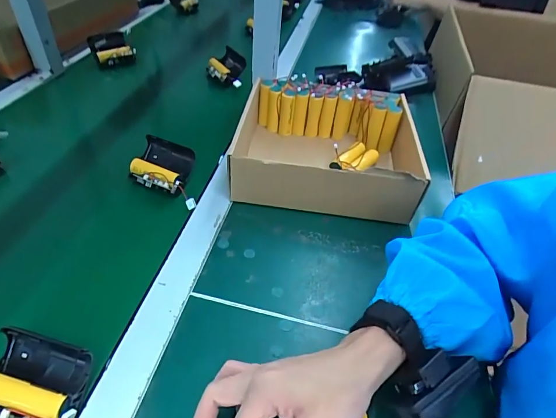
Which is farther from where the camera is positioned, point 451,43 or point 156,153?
point 451,43

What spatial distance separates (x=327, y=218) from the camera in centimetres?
48.4

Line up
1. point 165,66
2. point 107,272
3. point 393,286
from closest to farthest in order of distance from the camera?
point 393,286 < point 107,272 < point 165,66

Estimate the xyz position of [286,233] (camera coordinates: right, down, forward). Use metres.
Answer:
(0.010, 0.030, 0.458)

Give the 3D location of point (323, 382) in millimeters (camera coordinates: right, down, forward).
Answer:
(30, 115, 246)

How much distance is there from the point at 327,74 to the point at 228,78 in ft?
0.659

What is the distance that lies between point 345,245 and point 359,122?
0.247 m

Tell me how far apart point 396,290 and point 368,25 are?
986 millimetres

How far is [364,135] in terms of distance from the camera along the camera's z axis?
58.2 centimetres

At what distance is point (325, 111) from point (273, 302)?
32.1 cm

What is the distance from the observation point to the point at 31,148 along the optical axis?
0.723 meters

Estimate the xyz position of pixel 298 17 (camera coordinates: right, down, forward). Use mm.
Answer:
(58, -549, 1078)

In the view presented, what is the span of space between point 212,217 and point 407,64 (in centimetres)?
51.7

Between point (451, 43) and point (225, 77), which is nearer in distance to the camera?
point (225, 77)

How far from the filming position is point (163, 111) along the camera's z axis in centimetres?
108.1

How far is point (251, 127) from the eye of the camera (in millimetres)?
627

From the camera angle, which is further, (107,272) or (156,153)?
(107,272)

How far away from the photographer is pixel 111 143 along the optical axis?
0.873 metres

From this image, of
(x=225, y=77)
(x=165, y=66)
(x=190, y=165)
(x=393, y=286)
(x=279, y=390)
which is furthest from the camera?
(x=165, y=66)

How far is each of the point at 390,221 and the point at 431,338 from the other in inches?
8.06

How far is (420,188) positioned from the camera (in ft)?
1.442

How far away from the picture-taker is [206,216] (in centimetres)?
48.8

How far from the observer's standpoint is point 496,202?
349 millimetres
